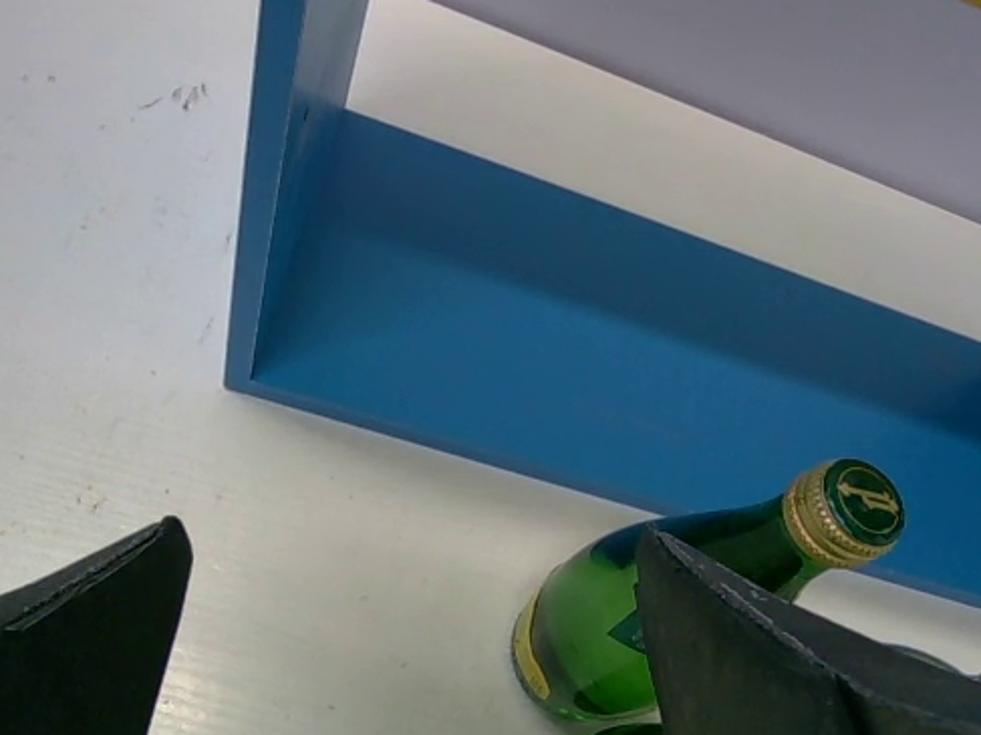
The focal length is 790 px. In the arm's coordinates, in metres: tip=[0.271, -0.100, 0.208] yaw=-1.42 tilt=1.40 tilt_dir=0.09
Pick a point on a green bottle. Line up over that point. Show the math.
Green bottle: pixel (579, 643)
Going straight down, the gripper lands at: (268, 724)
Error right in the picture ≈ 0.100 m
Error up in the picture ≈ 0.023 m
Picture right, in the arm's axes = (cos(yaw), sin(yaw)) = (cos(-1.42), sin(-1.42)) = (0.150, -0.989)
Picture up, in the arm's axes = (-sin(yaw), cos(yaw)) = (0.989, 0.150)
Move = error right × picture right + error up × picture up = 0.100 × (0.150, -0.989) + 0.023 × (0.989, 0.150) = (0.038, -0.095) m
New position = tip + move = (0.271, -0.100) + (0.038, -0.095) = (0.309, -0.195) m
Length of the move = √(0.038² + (-0.095)²) = 0.102 m
Lined up before the move (within 0.02 m)? 0.102 ≥ 0.02, so no
